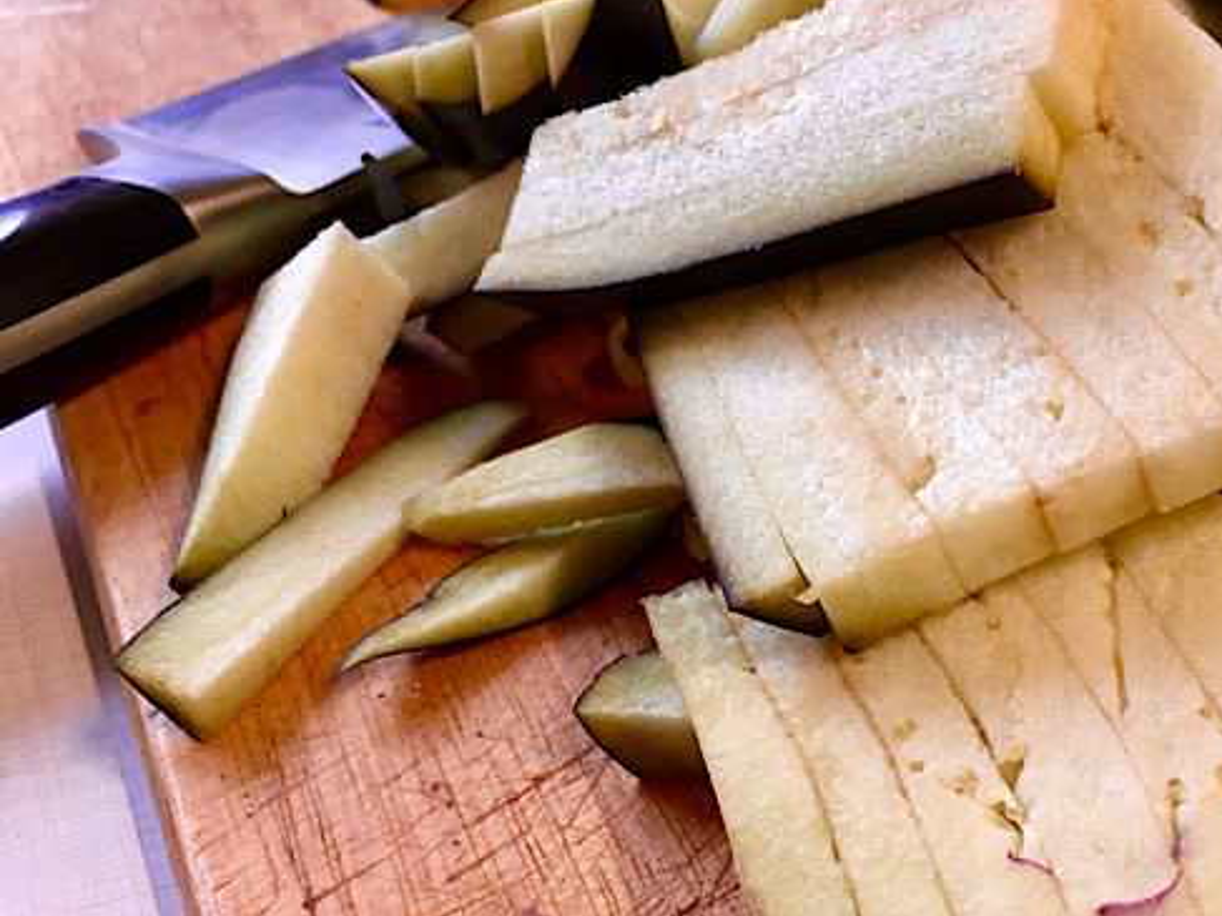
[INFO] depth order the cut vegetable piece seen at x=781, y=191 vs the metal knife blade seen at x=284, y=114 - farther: the metal knife blade
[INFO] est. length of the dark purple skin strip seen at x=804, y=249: 65 mm
